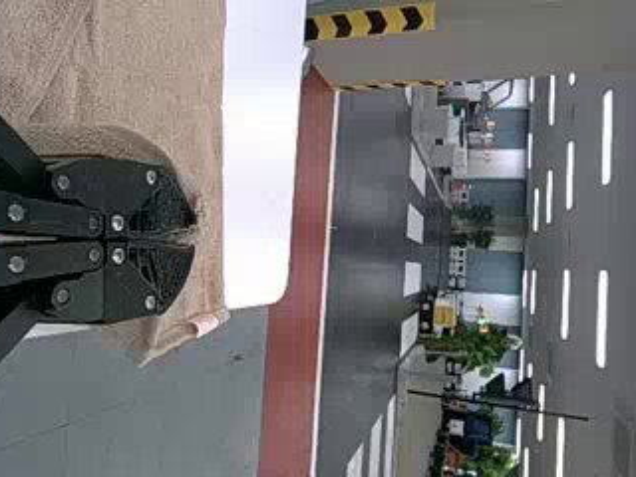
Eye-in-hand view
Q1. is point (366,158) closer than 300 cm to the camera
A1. no

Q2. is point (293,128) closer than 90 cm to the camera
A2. yes

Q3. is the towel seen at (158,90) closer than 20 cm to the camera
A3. no

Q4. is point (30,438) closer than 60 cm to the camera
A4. no

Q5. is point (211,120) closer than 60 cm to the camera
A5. yes

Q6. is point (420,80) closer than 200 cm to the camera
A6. no

